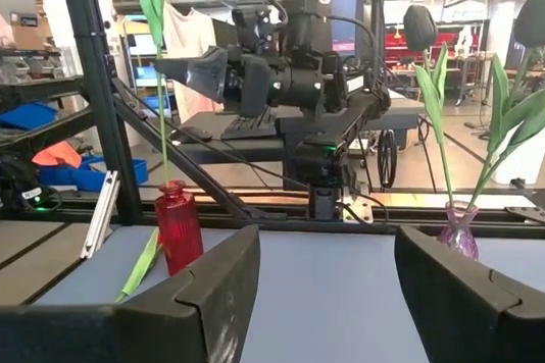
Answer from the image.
Explaining to a person looking back at the camera: is the leaf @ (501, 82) on their right or left relative to the red vase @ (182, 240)?
Answer: left
Would the horizontal pixel coordinate of the centre be smaller than that of the leaf?
Answer: yes
Tapping the red vase on its right edge sends it which way, toward the centre or away from the centre of the image?
Answer: away from the centre
